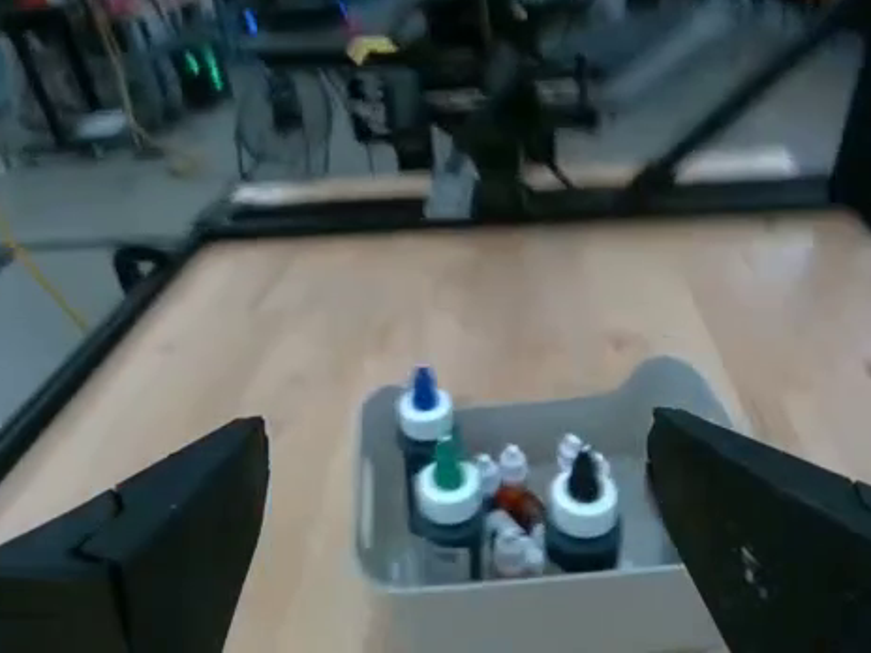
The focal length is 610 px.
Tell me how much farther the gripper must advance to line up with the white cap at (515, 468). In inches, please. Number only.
7.9
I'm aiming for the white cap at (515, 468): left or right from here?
right
